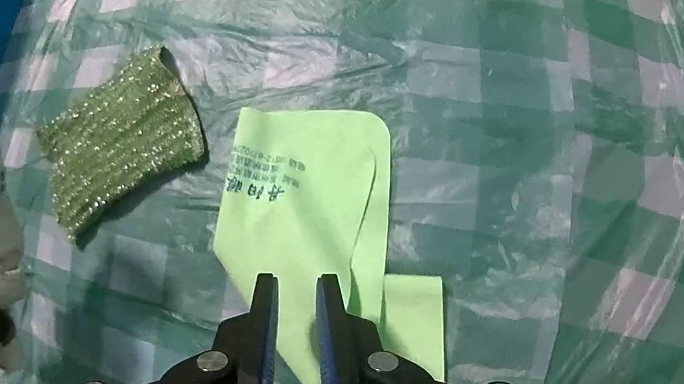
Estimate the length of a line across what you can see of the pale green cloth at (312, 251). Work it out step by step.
Physical span ≈ 7.3 cm
Edge pixels: (231, 279), (387, 226)
Apparent span = √((387 − 231)² + (279 − 226)²) = 165 px
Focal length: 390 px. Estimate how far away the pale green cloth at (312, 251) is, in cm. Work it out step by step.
Distance = focal length × physical span / apparent span = 390 × 7.3 / 165 = 17.3 cm
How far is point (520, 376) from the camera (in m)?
0.131
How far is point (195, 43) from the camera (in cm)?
20.7
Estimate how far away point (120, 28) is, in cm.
22.7
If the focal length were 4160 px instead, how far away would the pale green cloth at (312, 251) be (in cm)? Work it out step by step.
Distance = focal length × physical span / apparent span = 4160 × 7.3 / 165 = 184.0 cm
